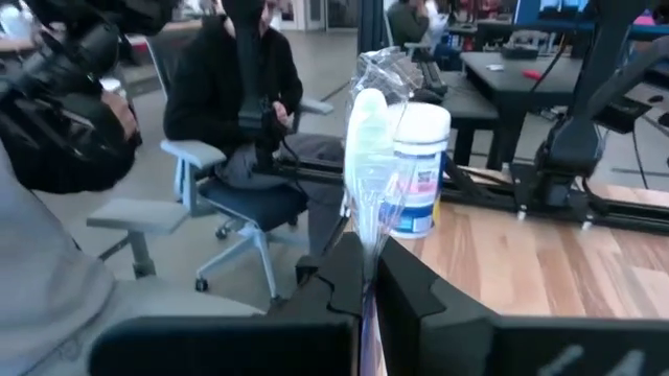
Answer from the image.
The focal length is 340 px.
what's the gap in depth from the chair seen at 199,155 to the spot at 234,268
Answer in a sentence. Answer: The gap is 66 cm.
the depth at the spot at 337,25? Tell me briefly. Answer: Somewhere near 585 cm.
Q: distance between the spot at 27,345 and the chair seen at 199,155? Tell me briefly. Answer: Looks like 68 cm.
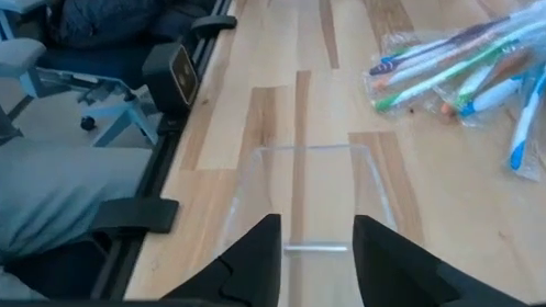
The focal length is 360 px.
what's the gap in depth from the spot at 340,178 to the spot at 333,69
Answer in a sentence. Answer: The gap is 11 cm.
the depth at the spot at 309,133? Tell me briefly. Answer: Somewhere near 30 cm.
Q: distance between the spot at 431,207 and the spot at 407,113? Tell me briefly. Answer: Looks like 10 cm.
